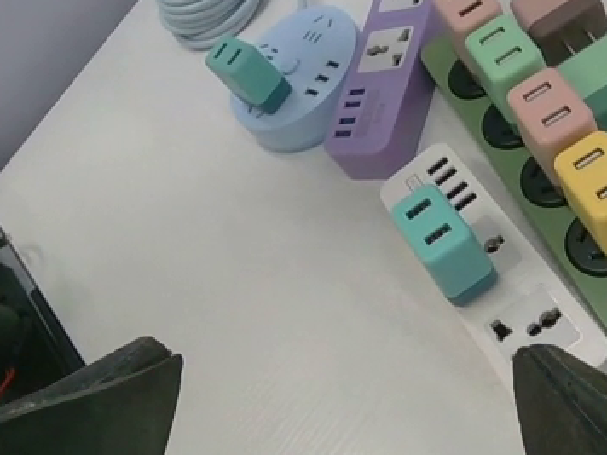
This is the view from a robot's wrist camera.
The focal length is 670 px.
If I flick the white power strip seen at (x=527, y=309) sideways toward whichever left-or-right border of the image is farthest, does it go left or right? left
Turning the camera which way, right or left, would succeed in moving the teal plug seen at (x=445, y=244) toward the centre of the frame? right
Were the white power strip moved across to the gripper's other side, would it appear right of the gripper in the image? no
